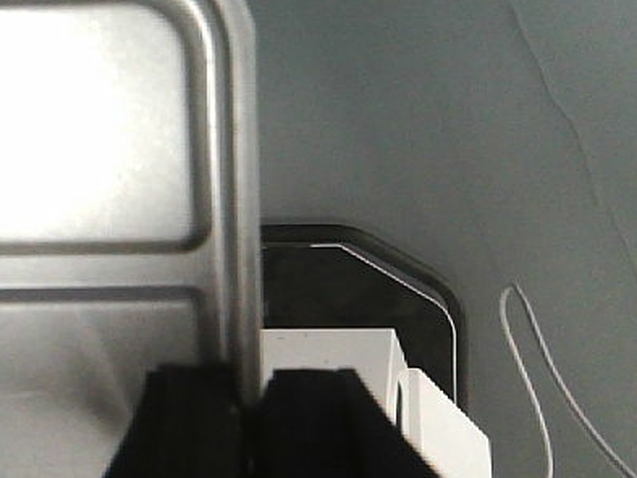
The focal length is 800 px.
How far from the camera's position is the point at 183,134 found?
0.114 meters

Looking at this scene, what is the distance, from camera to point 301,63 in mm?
954

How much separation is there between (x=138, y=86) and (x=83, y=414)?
0.178 feet

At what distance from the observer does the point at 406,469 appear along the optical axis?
0.290ft

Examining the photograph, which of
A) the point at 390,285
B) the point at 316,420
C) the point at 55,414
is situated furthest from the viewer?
the point at 390,285

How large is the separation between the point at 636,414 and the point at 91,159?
1.018 m

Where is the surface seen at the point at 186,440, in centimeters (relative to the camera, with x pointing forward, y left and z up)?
(9.3, 1.5, -2.4)

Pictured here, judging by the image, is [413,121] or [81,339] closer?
[81,339]

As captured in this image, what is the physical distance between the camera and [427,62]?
2.957 feet

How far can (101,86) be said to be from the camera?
0.112 meters

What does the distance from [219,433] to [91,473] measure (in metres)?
0.049

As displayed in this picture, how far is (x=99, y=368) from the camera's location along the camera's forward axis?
0.124m

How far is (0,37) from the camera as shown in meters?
0.109

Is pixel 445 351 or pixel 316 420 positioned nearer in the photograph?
pixel 316 420

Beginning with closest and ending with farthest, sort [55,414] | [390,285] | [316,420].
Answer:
[316,420]
[55,414]
[390,285]

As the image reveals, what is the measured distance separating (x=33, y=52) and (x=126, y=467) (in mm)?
59

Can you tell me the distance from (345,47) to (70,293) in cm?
83.2

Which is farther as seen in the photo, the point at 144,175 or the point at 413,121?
the point at 413,121

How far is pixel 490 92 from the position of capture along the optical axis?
0.906 m

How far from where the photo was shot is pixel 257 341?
12.1 cm

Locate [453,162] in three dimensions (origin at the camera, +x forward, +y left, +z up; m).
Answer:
(0.936, -0.154, 0.089)

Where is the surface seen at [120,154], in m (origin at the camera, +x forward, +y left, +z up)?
(0.114, 0.029, 0.012)

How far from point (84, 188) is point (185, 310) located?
24 millimetres
